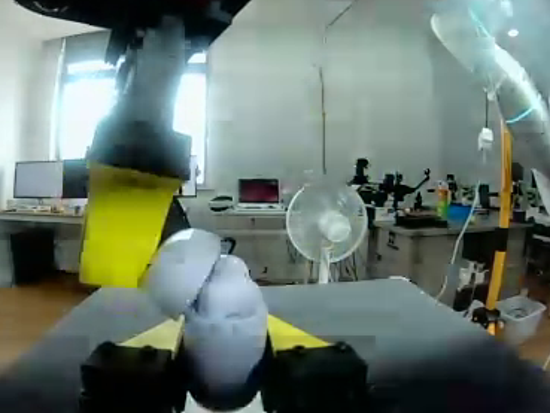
For the surface at (334, 287) versus the surface at (425, 115), the deeper object is the surface at (425, 115).
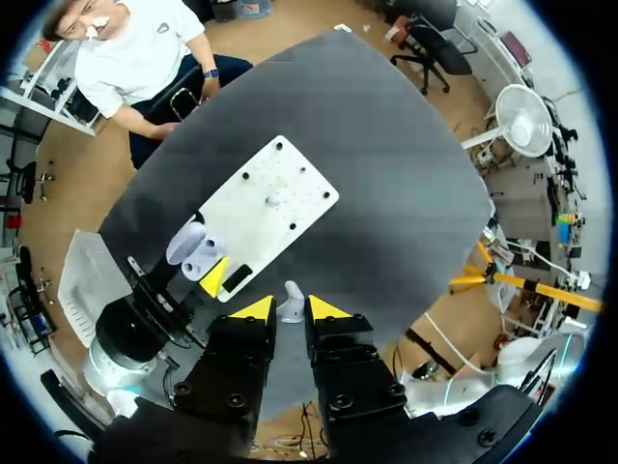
For the surface at (242, 296) versus the surface at (274, 50), the deeper object is the surface at (274, 50).
